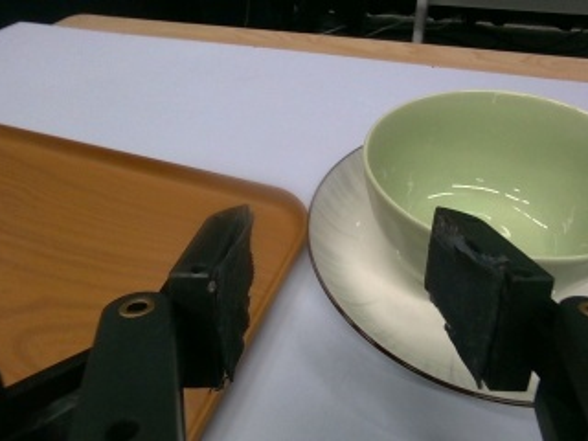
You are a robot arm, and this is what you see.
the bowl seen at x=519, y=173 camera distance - 22.4 centimetres.
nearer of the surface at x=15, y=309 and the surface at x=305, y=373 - The surface at x=305, y=373.
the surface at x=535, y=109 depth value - 20.7 centimetres.
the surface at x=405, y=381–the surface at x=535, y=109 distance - 15.5 centimetres.
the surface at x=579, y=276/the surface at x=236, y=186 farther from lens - The surface at x=236, y=186.
